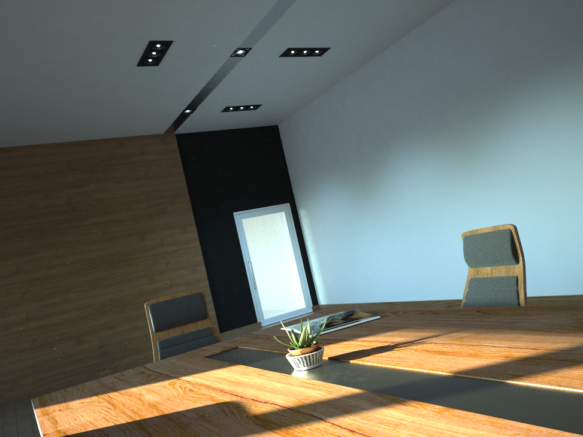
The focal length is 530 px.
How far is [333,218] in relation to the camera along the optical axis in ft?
30.8

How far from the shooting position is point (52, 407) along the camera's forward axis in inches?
89.1

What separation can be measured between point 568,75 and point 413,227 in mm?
2935

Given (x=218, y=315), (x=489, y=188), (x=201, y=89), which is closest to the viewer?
(x=489, y=188)

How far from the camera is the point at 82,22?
5.01m

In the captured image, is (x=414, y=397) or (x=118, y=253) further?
(x=118, y=253)

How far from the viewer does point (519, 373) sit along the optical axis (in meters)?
1.32

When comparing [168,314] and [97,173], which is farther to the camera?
[97,173]

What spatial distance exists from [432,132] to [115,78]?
405cm

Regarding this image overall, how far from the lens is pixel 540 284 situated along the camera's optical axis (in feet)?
19.7

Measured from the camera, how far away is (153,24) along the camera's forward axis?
5.36 m

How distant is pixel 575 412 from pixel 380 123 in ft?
23.5

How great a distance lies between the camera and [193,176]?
9530mm

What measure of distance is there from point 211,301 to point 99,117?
3528 millimetres

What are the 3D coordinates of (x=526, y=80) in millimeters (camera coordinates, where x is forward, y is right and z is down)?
(5783, 2538, -1485)

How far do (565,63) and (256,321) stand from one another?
643cm

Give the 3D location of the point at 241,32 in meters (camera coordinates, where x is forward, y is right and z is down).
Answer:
(5.99, -0.56, -2.05)

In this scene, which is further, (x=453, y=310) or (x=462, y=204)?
(x=462, y=204)

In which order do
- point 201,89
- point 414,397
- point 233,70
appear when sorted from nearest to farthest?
1. point 414,397
2. point 233,70
3. point 201,89

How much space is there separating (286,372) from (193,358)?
0.94 m

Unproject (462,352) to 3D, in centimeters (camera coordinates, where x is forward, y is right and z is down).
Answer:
(165, 54, 42)

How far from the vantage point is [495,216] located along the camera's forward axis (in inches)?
252

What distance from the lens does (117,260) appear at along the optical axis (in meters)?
8.57
